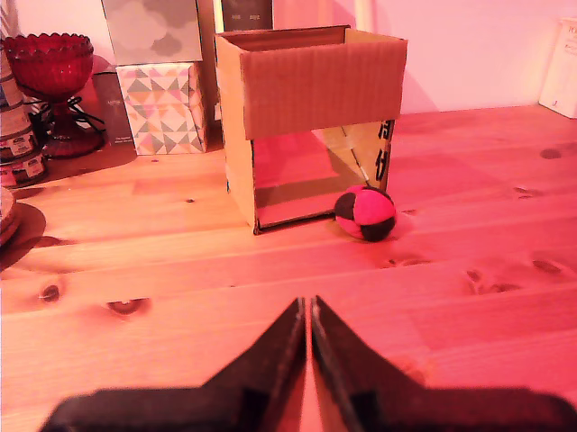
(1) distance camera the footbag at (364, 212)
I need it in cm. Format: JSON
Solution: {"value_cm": 38.3}
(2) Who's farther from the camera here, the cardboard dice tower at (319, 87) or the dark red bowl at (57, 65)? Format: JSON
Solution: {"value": "dark red bowl"}
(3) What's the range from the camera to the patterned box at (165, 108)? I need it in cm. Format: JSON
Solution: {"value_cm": 56.4}
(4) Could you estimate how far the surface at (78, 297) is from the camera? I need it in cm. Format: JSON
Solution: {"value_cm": 34.0}
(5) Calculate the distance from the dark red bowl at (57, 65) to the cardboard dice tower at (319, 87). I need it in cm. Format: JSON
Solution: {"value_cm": 35.8}
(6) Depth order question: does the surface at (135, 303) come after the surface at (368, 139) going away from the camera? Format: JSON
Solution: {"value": false}
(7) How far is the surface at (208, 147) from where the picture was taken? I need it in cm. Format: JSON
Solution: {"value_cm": 60.9}
